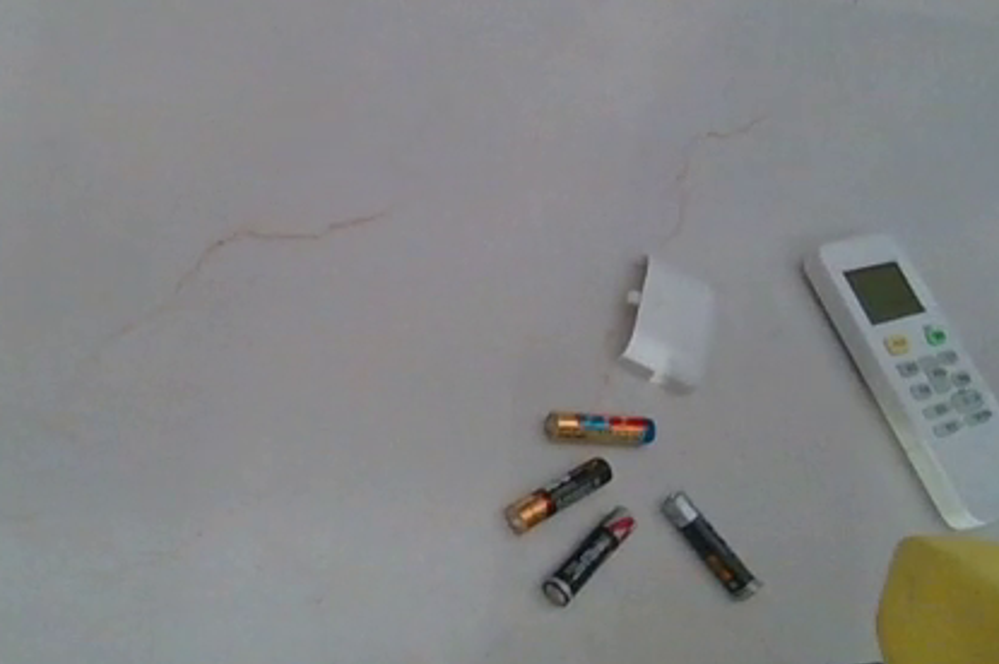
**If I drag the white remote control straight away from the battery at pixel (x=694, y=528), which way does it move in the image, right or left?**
right

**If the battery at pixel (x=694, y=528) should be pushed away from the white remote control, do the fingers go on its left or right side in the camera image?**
right

